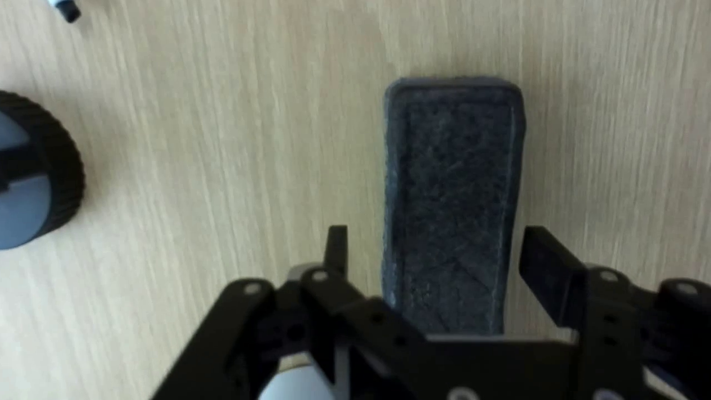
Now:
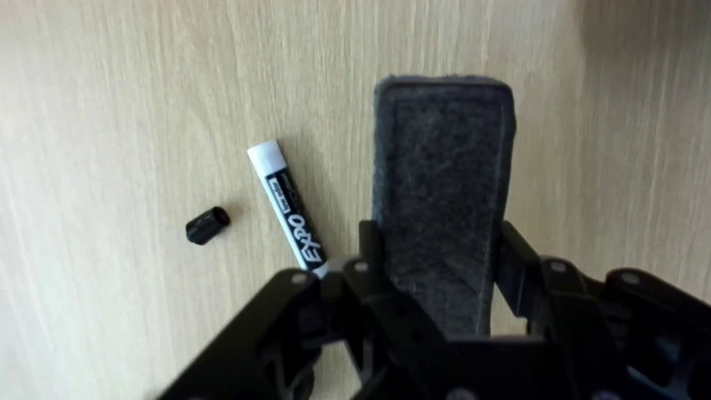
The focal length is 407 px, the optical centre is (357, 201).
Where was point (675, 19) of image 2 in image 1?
out of view
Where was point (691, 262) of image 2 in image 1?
out of view
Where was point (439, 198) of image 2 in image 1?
moved
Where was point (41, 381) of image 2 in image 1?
out of view
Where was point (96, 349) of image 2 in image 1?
out of view
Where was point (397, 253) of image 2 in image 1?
moved
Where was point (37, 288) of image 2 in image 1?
out of view
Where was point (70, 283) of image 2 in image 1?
out of view
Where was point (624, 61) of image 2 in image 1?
out of view
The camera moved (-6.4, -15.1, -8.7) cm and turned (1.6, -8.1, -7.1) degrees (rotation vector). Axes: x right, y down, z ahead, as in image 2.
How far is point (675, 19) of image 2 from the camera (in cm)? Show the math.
Match in image 1: out of view, so can't triangulate
Depth: about 18.9 cm
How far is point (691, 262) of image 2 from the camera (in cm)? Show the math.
Match in image 1: out of view, so can't triangulate
Depth: about 21.3 cm
